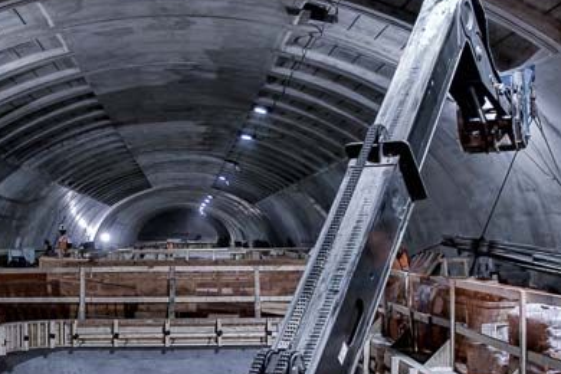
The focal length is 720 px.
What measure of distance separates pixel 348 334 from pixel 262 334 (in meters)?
8.59

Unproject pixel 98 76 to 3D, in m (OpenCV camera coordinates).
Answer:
(-4.05, -2.44, 15.78)

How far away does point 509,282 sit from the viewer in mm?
14930

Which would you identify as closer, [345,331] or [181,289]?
[345,331]

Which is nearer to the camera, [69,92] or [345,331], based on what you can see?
[345,331]

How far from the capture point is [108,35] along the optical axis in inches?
526

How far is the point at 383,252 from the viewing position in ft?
14.3

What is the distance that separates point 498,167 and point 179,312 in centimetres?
654

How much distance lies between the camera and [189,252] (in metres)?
22.5

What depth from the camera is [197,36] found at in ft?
45.6

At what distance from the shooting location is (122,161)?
1107 inches

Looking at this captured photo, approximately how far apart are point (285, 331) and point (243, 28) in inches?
403

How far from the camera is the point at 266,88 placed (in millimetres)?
17334

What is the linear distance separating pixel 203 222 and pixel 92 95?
4170 centimetres

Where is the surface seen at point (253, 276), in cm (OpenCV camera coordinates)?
(-50, 164, 1304)

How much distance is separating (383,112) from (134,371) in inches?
354

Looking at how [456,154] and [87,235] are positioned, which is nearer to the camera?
[456,154]

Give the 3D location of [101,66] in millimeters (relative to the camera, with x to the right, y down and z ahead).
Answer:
(-3812, -2545, 15110)

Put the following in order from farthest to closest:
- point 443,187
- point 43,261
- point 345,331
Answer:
point 443,187 → point 43,261 → point 345,331

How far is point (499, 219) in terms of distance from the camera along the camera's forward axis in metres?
15.8

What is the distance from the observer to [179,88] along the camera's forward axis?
1764cm

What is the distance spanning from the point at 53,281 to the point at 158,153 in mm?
15008

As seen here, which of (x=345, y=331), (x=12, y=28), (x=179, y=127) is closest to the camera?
(x=345, y=331)
